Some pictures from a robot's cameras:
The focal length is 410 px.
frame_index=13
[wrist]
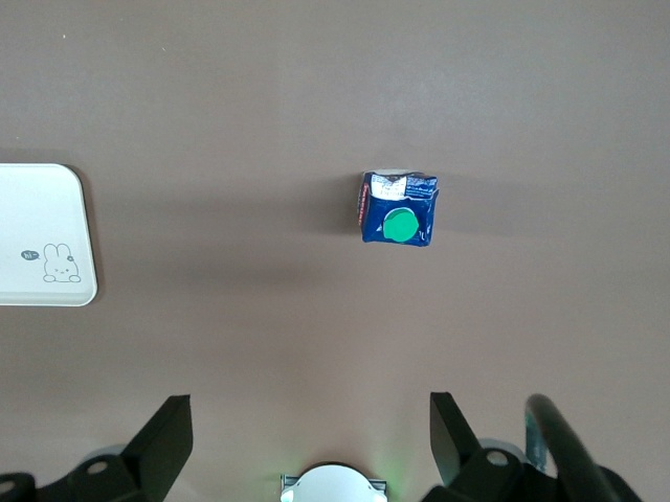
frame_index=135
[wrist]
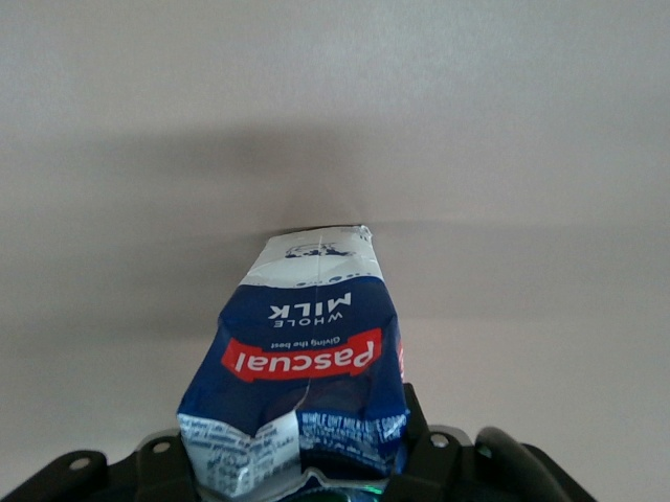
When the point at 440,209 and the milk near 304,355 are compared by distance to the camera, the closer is the milk near 304,355.
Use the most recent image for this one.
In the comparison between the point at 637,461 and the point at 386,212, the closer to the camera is the point at 386,212.
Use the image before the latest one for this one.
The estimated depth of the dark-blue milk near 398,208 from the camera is 382 mm.
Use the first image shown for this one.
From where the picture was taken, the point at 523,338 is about 626 mm away.
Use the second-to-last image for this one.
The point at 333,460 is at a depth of 701 mm.
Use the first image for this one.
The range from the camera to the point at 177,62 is 540 mm.
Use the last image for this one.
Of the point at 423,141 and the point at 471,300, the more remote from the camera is the point at 471,300.
